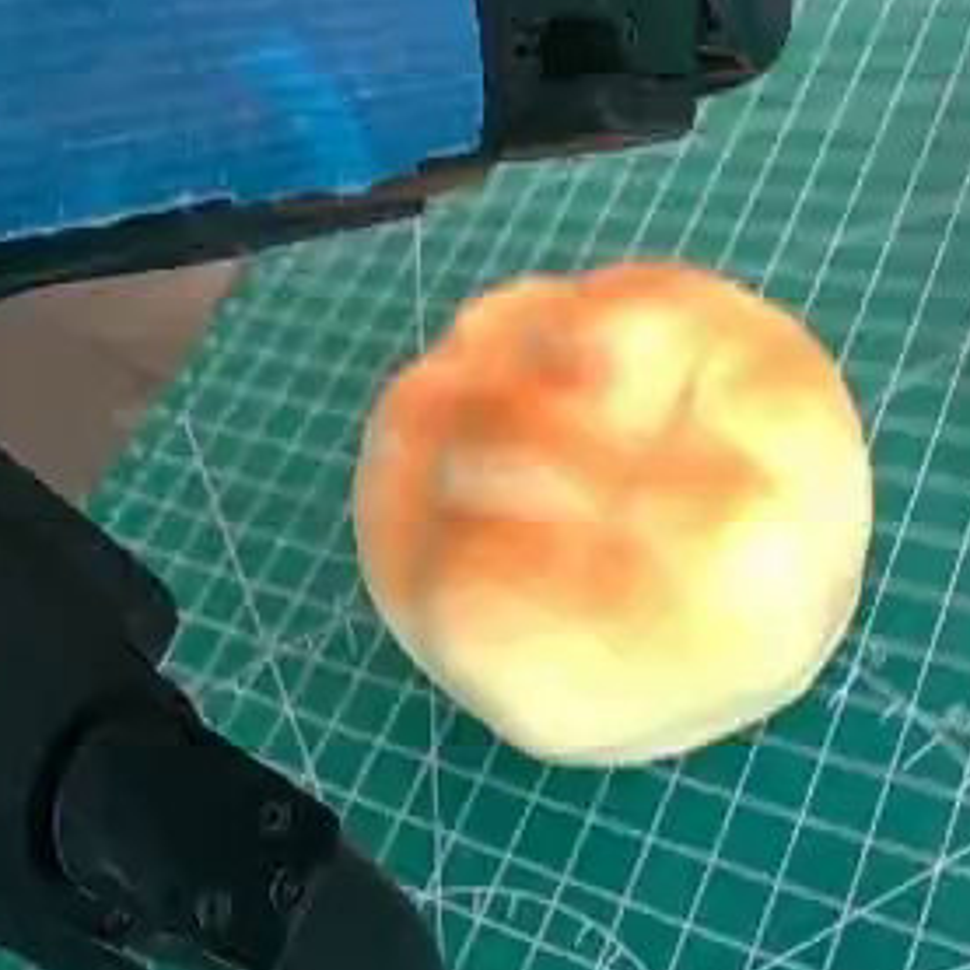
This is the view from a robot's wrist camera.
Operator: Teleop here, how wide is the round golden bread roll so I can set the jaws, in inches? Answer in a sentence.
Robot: The real width of the round golden bread roll is roughly 2.9 inches.
